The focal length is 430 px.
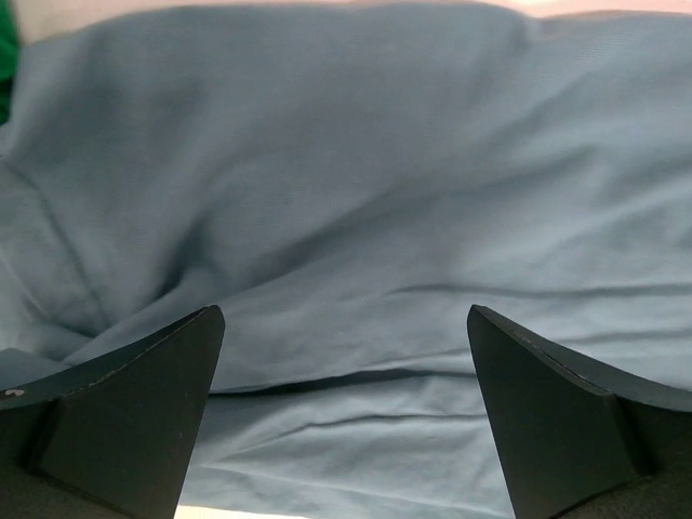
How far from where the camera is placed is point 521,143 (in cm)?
13.6

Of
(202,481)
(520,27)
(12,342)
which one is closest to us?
(520,27)

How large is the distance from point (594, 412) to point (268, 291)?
0.335ft

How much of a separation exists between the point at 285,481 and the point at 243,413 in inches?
2.67

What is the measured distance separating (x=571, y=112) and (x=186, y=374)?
0.462 ft

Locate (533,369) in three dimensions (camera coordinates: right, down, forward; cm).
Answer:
(4.3, 2.4, 9.8)

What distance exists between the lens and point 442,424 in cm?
18.3

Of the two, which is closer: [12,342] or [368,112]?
[368,112]

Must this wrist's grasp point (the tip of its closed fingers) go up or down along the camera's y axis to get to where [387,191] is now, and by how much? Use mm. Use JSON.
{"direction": "up", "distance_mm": 42}

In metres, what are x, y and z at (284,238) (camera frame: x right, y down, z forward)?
(-0.022, -0.010, 0.146)

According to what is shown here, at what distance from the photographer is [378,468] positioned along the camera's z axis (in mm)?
182

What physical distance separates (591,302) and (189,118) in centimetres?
16.0

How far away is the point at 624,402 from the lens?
67 millimetres

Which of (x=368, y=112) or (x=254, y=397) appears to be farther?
(x=254, y=397)

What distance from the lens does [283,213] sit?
142 millimetres

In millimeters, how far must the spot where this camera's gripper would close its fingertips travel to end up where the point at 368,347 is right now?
22

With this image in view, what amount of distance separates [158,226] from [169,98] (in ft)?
0.136

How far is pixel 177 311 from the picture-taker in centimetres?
15.0

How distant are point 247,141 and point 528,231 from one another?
0.327 ft

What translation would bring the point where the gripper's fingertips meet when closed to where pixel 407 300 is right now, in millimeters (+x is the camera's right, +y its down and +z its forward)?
(23, -5, 8)

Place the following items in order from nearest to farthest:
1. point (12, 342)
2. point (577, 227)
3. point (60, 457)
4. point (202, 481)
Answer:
point (60, 457)
point (577, 227)
point (12, 342)
point (202, 481)

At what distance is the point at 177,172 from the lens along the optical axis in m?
0.136

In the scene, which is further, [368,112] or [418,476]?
[418,476]

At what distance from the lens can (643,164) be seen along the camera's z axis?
14.1 cm

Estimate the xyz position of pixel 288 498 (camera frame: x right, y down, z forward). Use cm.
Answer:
(-3.0, 11.6, 20.9)

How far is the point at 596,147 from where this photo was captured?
0.452ft

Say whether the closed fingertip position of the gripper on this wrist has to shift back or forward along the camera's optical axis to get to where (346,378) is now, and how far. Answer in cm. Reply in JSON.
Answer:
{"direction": "forward", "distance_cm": 2.4}
